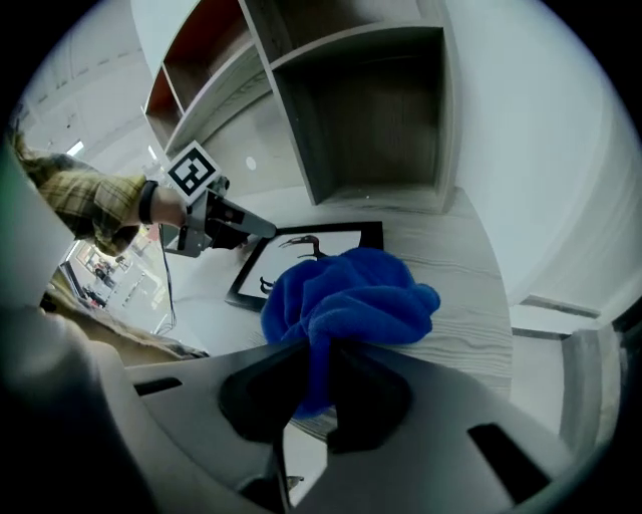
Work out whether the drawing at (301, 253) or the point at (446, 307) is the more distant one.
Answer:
The drawing at (301, 253).
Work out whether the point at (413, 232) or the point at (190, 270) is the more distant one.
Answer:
The point at (190, 270).
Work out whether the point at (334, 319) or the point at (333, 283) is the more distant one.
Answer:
The point at (333, 283).
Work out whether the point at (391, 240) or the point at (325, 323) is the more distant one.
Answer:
The point at (391, 240).
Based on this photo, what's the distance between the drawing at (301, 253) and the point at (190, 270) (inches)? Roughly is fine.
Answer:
12 in.
